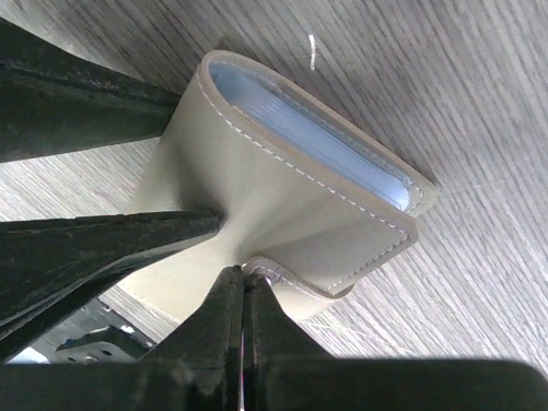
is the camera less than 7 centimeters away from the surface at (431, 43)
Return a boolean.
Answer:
false
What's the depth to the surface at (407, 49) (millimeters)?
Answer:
117 millimeters
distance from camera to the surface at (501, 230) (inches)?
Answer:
5.9 inches
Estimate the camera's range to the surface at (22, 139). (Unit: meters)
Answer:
0.121 meters
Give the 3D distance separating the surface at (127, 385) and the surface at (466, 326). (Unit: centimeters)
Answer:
18.1 centimeters
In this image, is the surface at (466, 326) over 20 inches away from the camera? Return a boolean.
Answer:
false
